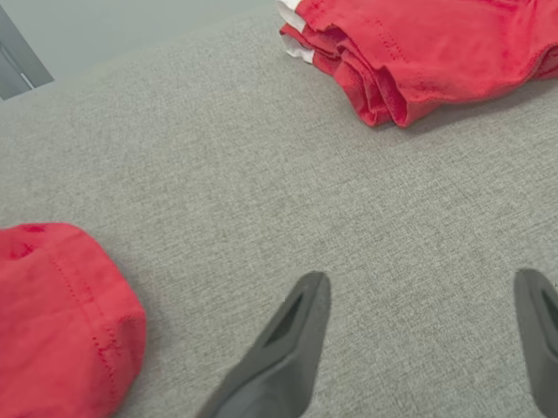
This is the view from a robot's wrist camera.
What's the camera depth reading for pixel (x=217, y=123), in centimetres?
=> around 28.6 cm
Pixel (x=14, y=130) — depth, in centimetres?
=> around 36.7 cm
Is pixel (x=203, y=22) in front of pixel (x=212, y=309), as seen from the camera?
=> no
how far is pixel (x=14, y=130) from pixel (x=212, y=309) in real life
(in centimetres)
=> around 24.9 cm
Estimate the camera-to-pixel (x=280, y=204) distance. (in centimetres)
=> around 21.9 cm
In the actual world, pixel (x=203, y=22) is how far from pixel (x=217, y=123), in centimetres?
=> around 52.3 cm
